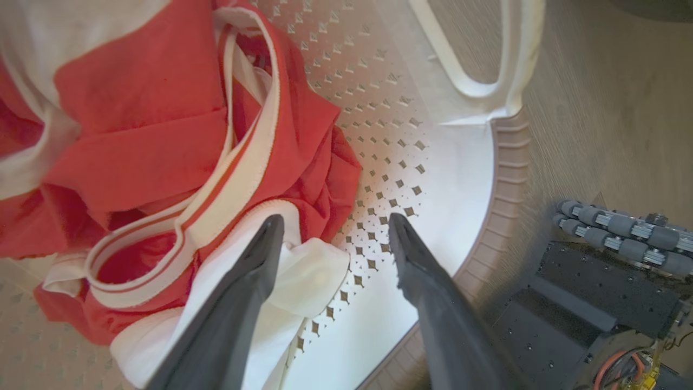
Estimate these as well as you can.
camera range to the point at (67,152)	0.113 metres
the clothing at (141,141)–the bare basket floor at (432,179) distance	0.139 metres
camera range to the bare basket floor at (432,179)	0.135 metres
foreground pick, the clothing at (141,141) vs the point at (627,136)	The clothing at (141,141)
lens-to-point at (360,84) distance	0.138 metres
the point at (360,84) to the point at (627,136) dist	0.590 metres
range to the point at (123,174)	0.116 metres
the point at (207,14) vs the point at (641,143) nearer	The point at (207,14)
